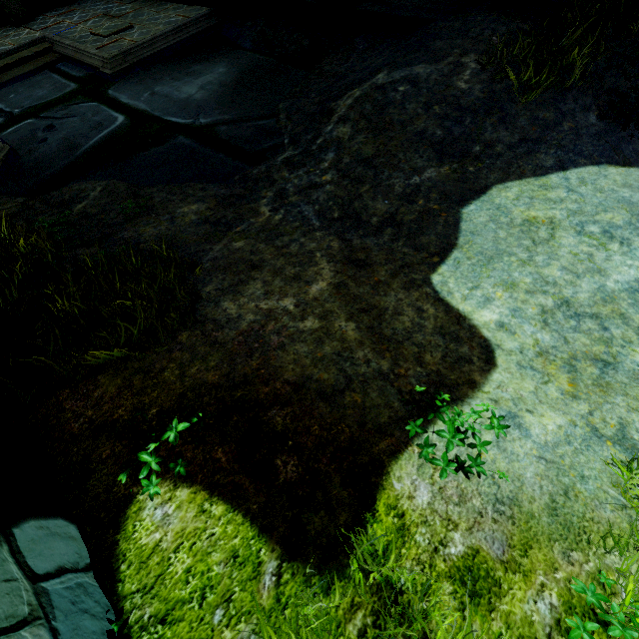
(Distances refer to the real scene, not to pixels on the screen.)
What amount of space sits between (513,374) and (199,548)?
90.0 inches

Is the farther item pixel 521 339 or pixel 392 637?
pixel 521 339

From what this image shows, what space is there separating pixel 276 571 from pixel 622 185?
4603 mm

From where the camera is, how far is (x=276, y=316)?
285cm

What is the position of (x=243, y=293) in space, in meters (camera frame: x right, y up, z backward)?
(-0.74, 0.26, -3.09)

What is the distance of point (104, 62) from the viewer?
7.08 m

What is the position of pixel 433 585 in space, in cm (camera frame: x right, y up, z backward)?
(54, -125, -150)

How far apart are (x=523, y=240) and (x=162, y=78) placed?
7.95m

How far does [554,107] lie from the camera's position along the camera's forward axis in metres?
3.84

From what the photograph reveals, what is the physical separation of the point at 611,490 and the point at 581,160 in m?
3.50

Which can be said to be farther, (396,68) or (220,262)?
(396,68)

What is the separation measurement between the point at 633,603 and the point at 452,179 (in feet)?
12.3

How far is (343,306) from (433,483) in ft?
5.07

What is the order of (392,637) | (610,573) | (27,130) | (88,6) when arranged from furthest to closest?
(88,6), (27,130), (610,573), (392,637)

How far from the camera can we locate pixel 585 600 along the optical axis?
1459 millimetres

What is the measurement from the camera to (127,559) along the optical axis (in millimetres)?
1591

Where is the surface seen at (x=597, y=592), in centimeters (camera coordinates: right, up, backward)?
(129, -126, -148)

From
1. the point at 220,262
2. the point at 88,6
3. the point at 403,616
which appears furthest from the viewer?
the point at 88,6

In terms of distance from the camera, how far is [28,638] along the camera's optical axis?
44.0 inches

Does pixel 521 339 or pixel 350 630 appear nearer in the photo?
pixel 350 630

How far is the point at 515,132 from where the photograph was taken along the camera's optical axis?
12.7ft

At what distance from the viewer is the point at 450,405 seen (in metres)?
2.18

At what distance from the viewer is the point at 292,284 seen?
312 cm
